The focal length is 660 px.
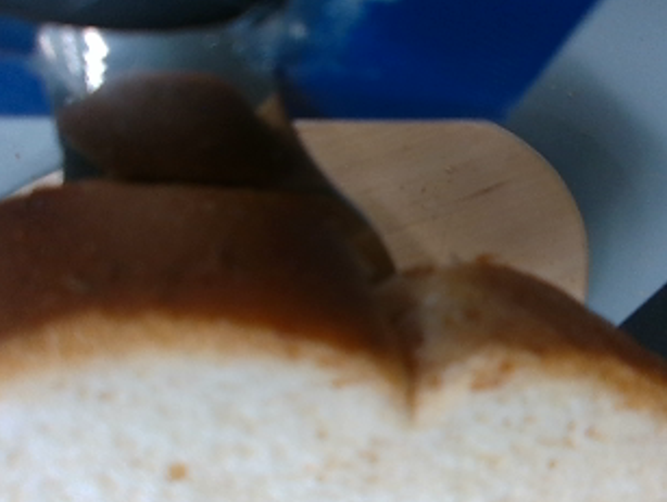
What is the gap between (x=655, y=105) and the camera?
6.78 inches

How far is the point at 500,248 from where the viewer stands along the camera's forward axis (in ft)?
0.554

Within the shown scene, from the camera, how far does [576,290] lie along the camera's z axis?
0.176 m

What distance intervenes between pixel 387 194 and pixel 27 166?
8.9cm

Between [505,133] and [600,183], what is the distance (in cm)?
4.1

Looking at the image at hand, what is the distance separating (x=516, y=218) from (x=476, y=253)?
0.013 metres

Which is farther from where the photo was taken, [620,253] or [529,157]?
[620,253]

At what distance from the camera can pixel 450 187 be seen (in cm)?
16.1

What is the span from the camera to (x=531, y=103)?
169mm

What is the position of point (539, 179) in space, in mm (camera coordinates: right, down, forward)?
(51, -18, 163)

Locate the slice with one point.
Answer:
(294, 381)

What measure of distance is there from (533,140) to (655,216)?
4.4 cm

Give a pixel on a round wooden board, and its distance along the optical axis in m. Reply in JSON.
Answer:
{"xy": [479, 196], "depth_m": 0.163}

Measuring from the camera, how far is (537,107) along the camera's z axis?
170mm

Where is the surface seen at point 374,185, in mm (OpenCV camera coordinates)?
(10, -16, 159)

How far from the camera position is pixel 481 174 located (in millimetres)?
160

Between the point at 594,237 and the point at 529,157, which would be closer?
the point at 529,157

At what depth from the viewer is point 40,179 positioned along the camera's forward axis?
0.551 feet
